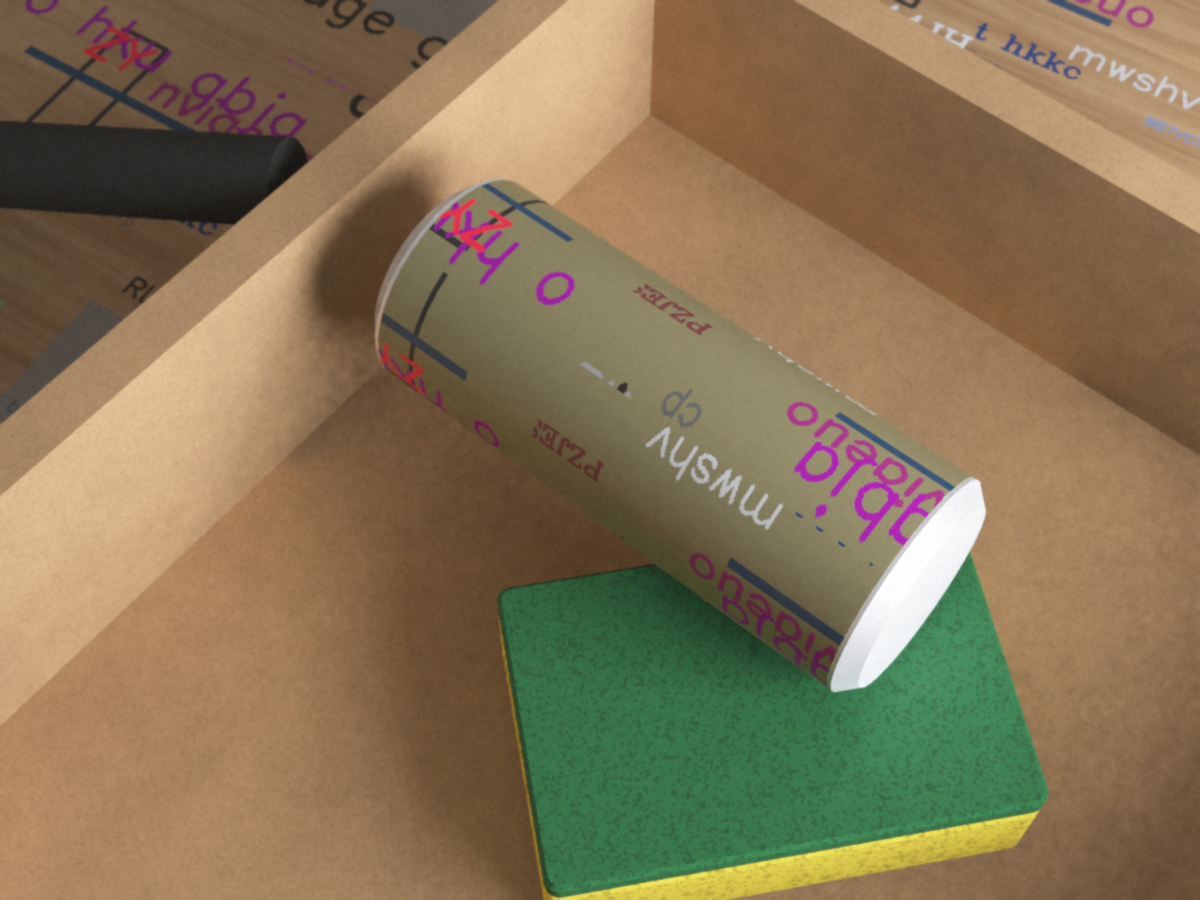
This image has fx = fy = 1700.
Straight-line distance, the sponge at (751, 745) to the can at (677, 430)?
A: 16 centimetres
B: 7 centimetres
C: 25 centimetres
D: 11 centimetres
B
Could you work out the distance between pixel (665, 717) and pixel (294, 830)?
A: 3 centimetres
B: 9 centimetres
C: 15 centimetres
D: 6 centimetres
B
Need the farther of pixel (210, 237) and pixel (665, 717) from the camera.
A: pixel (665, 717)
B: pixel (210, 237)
B
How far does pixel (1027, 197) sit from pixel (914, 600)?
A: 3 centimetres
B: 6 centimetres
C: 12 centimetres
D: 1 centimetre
C
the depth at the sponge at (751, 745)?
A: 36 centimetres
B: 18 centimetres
A
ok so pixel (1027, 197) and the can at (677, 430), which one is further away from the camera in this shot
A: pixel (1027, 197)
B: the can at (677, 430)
A
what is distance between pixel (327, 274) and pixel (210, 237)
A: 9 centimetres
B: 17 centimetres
A
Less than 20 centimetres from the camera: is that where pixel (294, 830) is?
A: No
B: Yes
A
